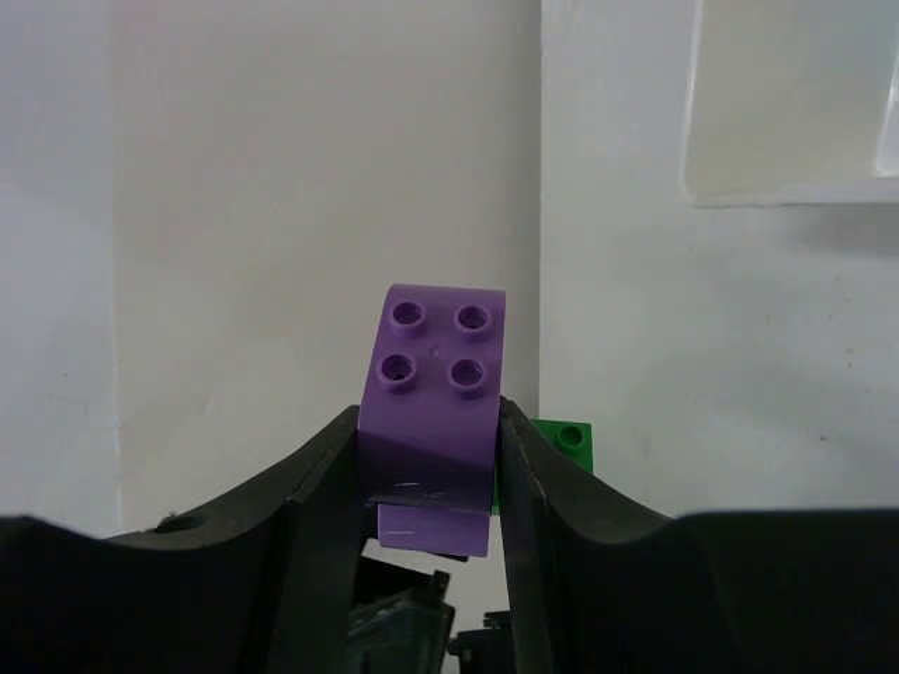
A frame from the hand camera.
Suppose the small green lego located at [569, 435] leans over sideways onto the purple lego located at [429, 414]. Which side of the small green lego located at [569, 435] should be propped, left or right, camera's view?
left

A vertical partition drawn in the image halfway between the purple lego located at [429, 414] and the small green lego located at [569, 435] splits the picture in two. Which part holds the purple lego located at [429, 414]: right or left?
left

